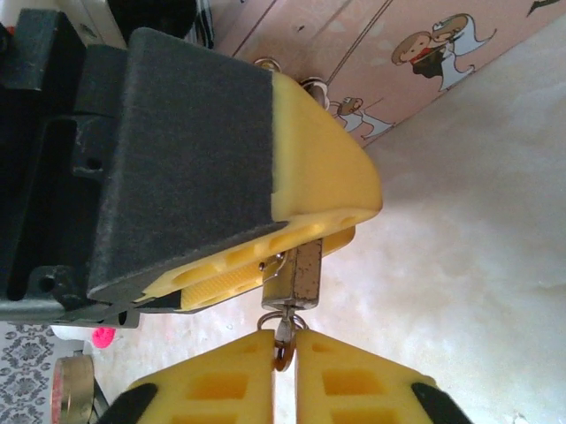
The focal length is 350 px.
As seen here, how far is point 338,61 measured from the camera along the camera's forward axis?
119mm

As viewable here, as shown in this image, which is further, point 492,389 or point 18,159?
point 492,389

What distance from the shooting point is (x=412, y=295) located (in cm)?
14.4

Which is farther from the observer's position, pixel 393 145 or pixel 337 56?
pixel 393 145

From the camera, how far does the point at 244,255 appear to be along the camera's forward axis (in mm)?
81

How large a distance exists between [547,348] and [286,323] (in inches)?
3.29

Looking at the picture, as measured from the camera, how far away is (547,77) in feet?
0.381

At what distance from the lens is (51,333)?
23.75 inches

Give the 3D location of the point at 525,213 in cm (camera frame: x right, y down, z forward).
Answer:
(8.2, -0.1, 11.6)

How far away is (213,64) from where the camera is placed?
78mm

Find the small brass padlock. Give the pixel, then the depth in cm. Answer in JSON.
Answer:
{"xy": [298, 274], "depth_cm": 9.3}

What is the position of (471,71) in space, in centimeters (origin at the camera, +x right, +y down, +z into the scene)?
(7.3, -5.6, 13.4)

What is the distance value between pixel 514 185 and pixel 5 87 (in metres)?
0.146

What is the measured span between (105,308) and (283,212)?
0.045 m

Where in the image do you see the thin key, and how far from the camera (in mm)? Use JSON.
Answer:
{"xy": [284, 330], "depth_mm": 92}

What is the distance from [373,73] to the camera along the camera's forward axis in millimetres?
127

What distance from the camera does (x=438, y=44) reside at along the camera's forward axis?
119 millimetres

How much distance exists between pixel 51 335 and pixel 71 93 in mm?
678

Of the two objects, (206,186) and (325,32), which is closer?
(206,186)
